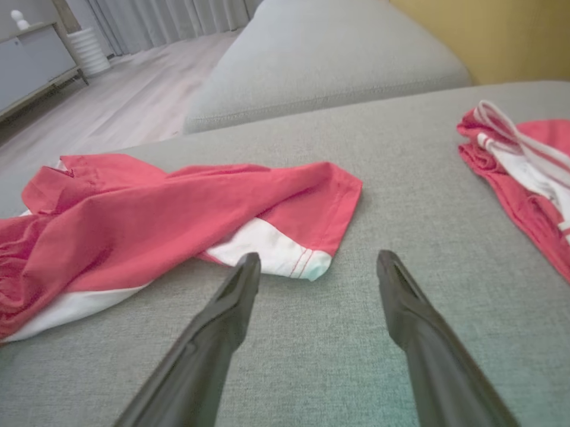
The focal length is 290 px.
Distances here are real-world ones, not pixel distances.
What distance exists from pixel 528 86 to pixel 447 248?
318 millimetres

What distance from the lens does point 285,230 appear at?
0.189 meters

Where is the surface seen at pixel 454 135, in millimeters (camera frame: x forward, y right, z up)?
(263, 157, 73)

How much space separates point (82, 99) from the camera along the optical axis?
7.742ft

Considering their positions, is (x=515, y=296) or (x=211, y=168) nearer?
(x=515, y=296)

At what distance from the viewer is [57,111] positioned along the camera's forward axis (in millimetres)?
2239

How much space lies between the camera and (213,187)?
19.7 centimetres

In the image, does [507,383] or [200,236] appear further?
[200,236]

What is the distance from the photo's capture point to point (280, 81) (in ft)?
1.849

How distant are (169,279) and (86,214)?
65 mm

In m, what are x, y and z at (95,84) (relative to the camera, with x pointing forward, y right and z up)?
(2.654, -1.580, 1.079)

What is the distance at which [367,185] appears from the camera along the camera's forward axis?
23.0cm

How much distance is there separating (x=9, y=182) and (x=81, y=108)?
2.110m

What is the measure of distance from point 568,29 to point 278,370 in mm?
583

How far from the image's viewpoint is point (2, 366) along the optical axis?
7.30 inches

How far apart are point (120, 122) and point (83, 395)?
185.9 centimetres

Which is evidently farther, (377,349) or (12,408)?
(12,408)

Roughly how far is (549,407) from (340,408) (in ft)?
0.300

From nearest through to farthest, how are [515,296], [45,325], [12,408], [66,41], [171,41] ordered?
[515,296]
[12,408]
[45,325]
[66,41]
[171,41]

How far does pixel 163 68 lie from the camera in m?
2.511

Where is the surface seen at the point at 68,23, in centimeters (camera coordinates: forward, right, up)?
(277.1, -188.8, 166.3)

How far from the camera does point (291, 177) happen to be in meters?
0.204

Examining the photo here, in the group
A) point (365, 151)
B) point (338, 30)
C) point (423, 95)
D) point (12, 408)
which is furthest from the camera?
point (338, 30)
